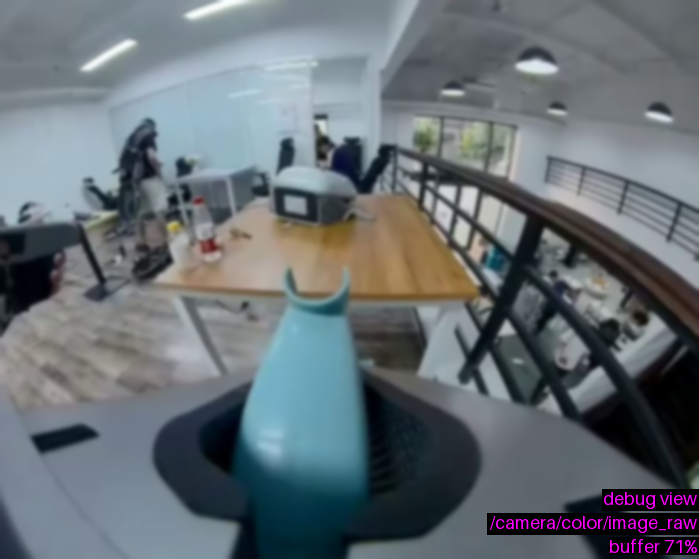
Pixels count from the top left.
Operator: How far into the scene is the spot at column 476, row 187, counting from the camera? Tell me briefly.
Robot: Approximately 0.98 meters.
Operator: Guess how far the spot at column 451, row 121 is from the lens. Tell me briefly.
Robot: 5.51 meters.
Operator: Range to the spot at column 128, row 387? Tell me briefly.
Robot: 1.01 meters.
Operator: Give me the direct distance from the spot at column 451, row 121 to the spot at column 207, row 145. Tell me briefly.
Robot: About 6.21 meters apart.
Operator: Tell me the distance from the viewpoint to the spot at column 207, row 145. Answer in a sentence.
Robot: The depth is 3.19 meters.
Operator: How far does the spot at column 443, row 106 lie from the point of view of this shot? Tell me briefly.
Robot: Maybe 5.11 meters.
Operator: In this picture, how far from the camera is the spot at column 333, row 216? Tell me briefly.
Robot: 1.00 meters or so.
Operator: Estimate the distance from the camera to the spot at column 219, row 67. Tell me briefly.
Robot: Somewhere near 2.54 meters.
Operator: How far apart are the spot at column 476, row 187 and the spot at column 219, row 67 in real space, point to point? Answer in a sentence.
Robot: They're about 4.27 meters apart.
